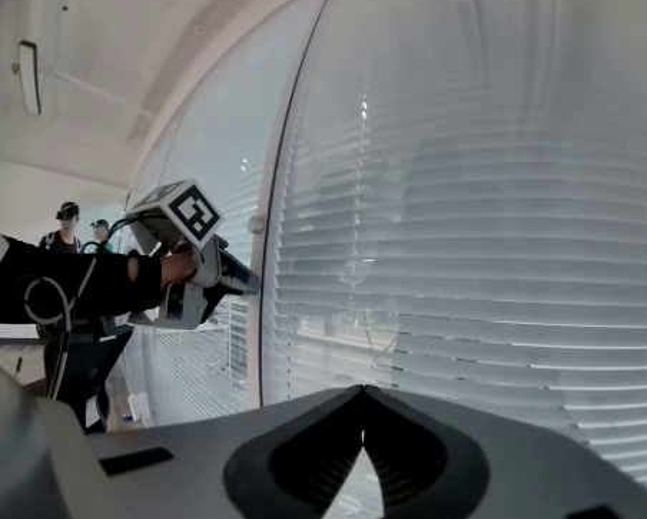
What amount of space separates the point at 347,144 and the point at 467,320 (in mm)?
304

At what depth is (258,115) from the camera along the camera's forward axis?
20.38 inches

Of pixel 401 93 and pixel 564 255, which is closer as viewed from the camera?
pixel 564 255

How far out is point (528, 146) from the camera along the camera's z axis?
0.164 meters

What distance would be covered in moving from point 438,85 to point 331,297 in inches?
13.70

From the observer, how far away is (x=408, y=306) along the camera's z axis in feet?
0.763

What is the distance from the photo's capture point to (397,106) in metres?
0.277

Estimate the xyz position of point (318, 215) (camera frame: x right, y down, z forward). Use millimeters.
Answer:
(-9, -68, 338)

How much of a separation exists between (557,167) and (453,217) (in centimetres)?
13.8

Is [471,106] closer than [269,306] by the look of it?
Yes

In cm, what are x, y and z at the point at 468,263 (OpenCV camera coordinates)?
(15.4, 0.2, 19.7)

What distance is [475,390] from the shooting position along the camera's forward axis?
17.0 cm

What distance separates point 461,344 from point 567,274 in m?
0.135

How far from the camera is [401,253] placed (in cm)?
24.7

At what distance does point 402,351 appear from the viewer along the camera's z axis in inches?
8.97

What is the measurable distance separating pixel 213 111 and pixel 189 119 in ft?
1.367

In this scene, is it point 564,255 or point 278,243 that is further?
point 278,243

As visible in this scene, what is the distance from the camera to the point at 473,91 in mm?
209

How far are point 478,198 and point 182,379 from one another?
0.952 m

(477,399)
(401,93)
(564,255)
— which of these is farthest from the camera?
(401,93)

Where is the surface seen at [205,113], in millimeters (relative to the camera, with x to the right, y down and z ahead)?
(-539, -635, 839)

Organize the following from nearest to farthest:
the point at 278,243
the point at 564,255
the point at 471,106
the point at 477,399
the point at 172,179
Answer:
1. the point at 564,255
2. the point at 477,399
3. the point at 471,106
4. the point at 278,243
5. the point at 172,179

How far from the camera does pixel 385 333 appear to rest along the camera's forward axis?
0.803 feet
